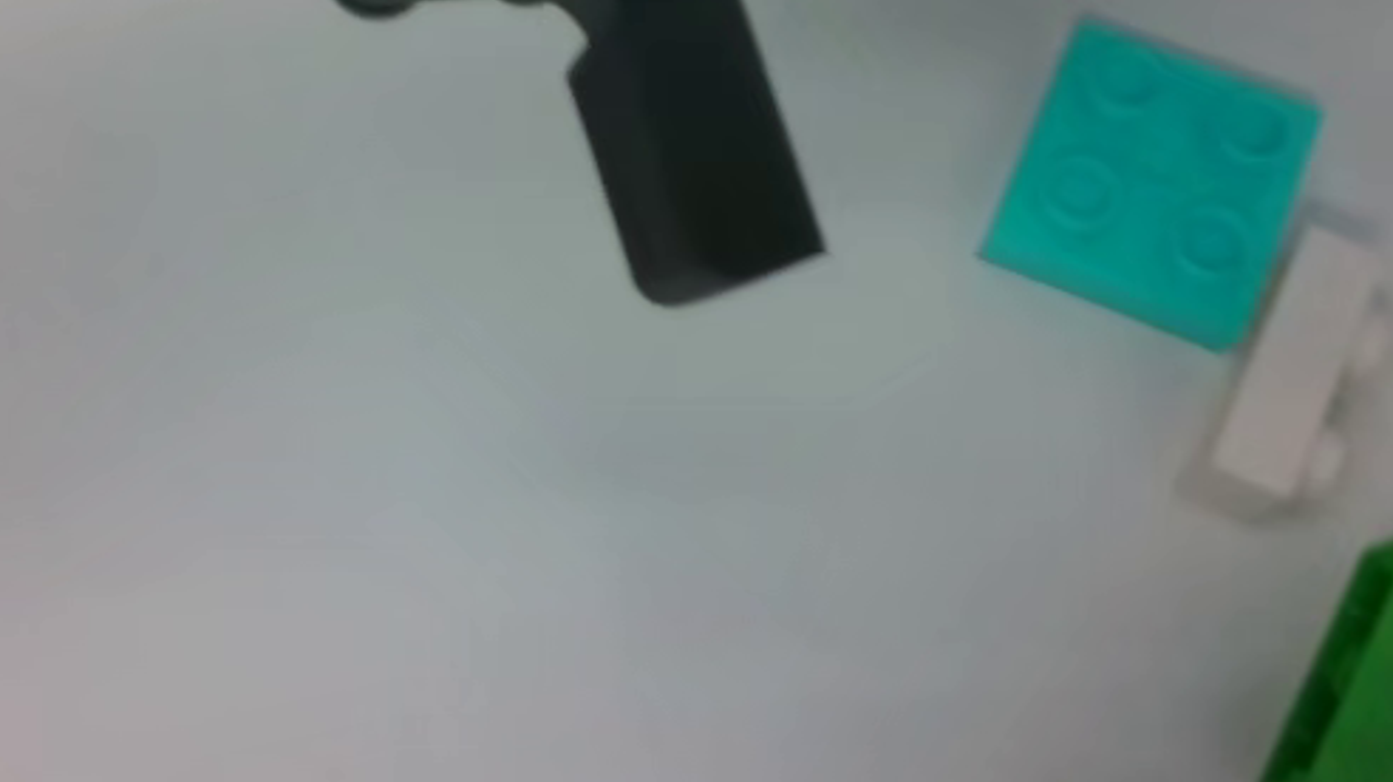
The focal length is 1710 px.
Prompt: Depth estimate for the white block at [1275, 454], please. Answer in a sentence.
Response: The camera is 19.6 centimetres from the white block at [1275, 454].

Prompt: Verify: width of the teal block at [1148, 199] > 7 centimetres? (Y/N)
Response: N

